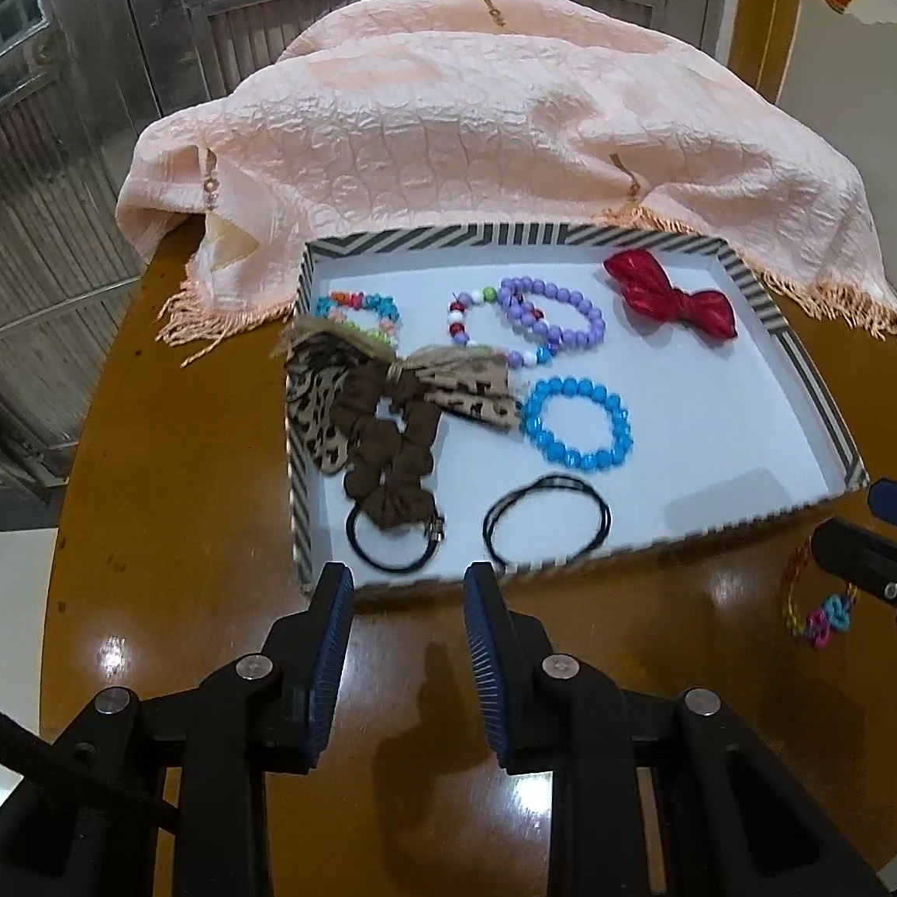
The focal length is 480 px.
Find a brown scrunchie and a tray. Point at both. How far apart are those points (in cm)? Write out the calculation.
Brown scrunchie: pixel (391, 460), depth ≈ 21.6 cm
Tray: pixel (743, 439), depth ≈ 24.5 cm
Offset across the image ≈ 21.7 cm
Depth offset = 24.5 − 21.6 = 2.9 cm
Total distance = √(offset across the image² + depth offset²) = √(21.7² + 2.9²) = 21.9 cm
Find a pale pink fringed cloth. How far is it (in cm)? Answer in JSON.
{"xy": [442, 103], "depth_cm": 27.6}
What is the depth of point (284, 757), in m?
0.065
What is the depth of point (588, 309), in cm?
29.0
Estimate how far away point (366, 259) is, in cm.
30.6
